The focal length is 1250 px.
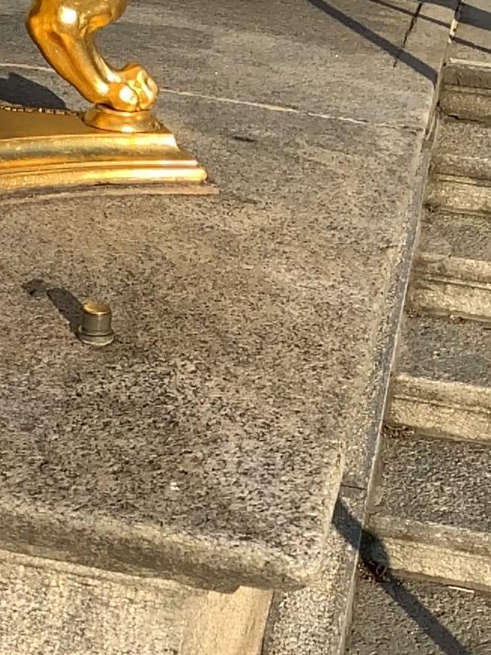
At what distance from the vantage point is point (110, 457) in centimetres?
104

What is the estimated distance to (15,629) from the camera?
1173 millimetres

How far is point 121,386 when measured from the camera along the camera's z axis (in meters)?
1.16

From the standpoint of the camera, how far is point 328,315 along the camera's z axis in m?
1.36

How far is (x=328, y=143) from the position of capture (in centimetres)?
207

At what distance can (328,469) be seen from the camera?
3.54ft

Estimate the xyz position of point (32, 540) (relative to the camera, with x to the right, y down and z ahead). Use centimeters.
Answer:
(-17, 17, 100)

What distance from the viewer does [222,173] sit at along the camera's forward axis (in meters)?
1.83

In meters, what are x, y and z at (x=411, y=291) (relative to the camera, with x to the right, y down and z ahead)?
(0.35, -0.08, 2.67)

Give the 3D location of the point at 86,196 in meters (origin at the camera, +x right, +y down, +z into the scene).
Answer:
(-0.21, -0.17, 1.66)

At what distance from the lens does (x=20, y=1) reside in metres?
2.75

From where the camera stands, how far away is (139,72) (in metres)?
2.34
